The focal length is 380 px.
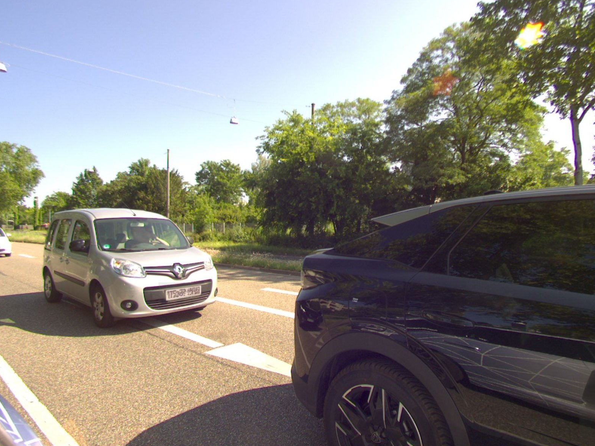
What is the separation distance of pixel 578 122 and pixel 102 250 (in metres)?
17.7

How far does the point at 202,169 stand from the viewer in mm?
62310

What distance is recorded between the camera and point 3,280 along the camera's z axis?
1061 cm

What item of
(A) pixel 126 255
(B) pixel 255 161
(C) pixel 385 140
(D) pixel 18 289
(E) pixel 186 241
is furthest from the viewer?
(B) pixel 255 161

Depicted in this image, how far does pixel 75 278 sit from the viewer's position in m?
6.07

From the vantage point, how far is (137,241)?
7.14m

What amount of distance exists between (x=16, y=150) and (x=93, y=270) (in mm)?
90722

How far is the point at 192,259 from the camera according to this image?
5885 millimetres

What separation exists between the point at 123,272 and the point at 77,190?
77419 millimetres

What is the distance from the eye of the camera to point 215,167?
61590 millimetres

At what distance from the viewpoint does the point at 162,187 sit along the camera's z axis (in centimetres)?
4914

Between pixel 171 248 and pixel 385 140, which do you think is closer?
pixel 171 248

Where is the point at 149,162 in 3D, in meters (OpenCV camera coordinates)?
(-22.71, -9.03, 57.92)

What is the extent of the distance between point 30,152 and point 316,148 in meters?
82.0

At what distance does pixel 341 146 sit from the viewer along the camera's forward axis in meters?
21.0

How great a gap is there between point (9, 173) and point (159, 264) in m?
91.6

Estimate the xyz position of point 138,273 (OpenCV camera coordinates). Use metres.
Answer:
(-2.31, 0.71, 5.49)

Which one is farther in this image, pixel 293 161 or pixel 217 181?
pixel 217 181

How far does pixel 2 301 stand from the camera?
7.44 m

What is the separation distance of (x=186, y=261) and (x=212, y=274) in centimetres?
47

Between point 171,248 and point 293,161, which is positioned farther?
point 293,161

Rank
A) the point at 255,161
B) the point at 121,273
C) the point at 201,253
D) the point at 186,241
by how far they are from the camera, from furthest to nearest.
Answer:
the point at 255,161
the point at 186,241
the point at 201,253
the point at 121,273

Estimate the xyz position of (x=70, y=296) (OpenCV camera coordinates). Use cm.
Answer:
(-469, 147, 784)
